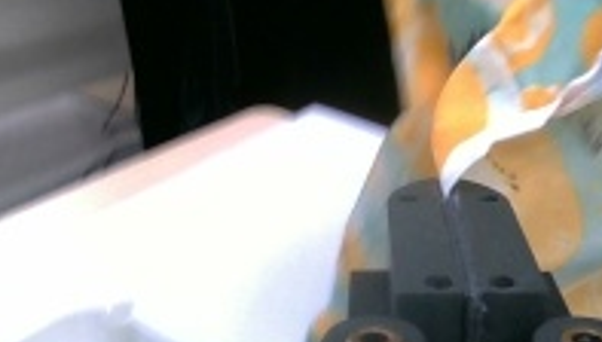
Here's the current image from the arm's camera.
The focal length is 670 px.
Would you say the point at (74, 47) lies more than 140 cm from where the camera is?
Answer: yep
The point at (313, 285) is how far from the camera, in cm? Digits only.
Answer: 44.5
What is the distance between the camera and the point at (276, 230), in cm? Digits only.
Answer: 50.2
